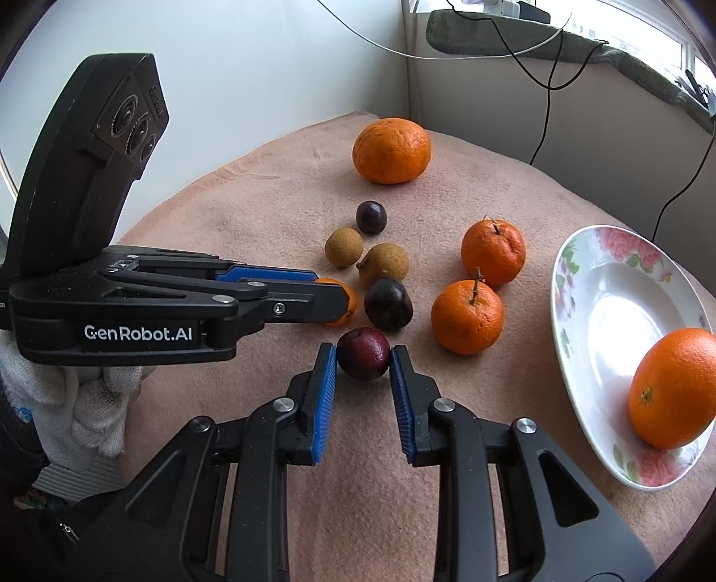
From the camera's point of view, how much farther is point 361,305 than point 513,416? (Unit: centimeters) 5.3cm
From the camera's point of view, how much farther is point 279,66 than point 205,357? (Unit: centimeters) 19.5cm
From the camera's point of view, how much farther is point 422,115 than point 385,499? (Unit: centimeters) 36.6cm
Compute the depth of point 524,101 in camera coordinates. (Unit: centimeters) 29.0cm
